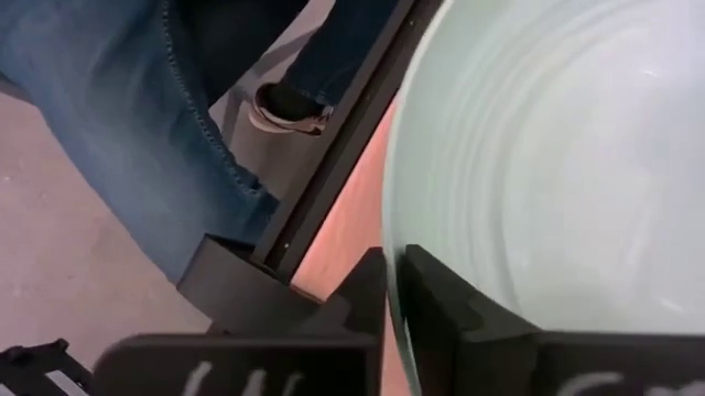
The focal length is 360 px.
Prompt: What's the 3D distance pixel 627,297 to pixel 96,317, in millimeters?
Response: Close to 1225 mm.

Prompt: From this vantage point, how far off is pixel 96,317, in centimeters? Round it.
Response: Somewhere near 99 cm.

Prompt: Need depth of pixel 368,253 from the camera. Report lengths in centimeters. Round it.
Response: 10 cm.

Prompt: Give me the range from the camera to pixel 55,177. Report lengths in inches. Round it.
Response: Around 42 in.

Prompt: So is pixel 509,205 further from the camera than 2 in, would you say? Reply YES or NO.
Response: YES

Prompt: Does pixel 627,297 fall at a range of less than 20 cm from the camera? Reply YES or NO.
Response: YES

